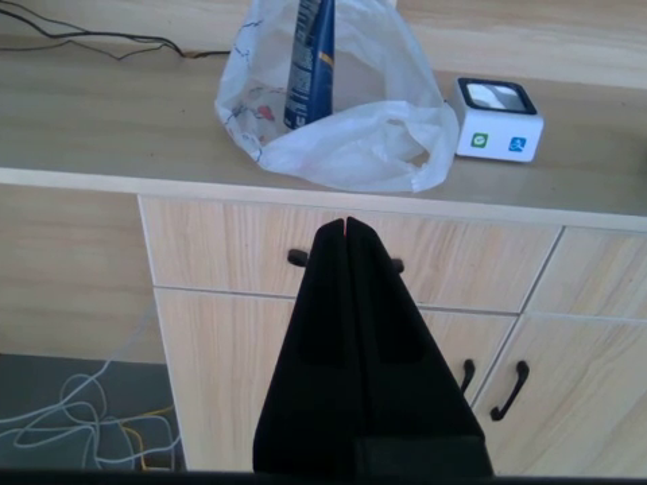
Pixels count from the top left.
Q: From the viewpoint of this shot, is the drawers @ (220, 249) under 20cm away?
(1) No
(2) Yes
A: 1
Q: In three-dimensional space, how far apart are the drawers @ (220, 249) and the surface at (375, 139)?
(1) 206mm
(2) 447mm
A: 1
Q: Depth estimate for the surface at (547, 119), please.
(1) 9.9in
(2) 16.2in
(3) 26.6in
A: 3
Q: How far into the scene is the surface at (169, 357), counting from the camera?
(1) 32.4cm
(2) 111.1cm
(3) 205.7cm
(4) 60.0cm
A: 4
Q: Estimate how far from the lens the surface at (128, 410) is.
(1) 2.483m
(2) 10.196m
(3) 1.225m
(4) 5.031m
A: 3
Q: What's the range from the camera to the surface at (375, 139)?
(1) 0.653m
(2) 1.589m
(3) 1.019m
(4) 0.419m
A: 4
